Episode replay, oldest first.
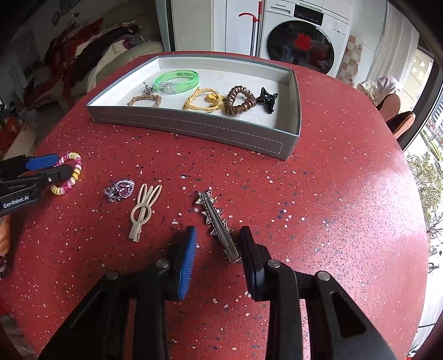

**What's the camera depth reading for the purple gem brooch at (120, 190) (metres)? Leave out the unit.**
0.137

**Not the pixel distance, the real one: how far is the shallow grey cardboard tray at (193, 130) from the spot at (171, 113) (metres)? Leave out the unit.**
0.030

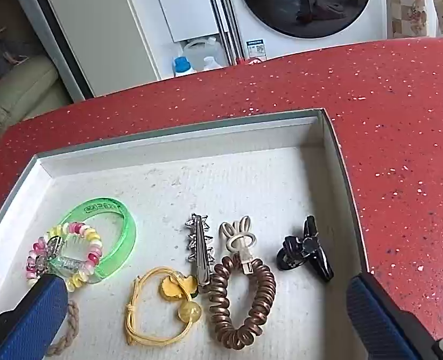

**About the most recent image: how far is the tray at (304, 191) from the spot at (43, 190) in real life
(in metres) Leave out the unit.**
0.263

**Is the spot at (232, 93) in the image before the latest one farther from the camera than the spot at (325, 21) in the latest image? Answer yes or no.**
no

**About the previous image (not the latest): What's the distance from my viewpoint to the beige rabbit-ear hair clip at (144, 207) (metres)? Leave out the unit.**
0.137

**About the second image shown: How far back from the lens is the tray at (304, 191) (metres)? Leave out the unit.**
0.241

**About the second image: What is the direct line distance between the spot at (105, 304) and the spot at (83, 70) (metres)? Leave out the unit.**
1.032

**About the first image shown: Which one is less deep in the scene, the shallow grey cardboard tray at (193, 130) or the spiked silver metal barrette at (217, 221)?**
spiked silver metal barrette

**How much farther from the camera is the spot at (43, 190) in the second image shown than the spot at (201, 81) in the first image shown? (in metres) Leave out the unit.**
0.066

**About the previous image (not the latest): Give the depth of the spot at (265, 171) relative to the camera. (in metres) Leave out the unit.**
0.161

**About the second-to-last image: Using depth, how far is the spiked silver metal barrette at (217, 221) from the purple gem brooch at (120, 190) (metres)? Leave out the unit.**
0.091

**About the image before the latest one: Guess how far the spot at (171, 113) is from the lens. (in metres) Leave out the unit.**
0.157

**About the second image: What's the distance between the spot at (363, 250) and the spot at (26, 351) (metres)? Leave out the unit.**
0.157

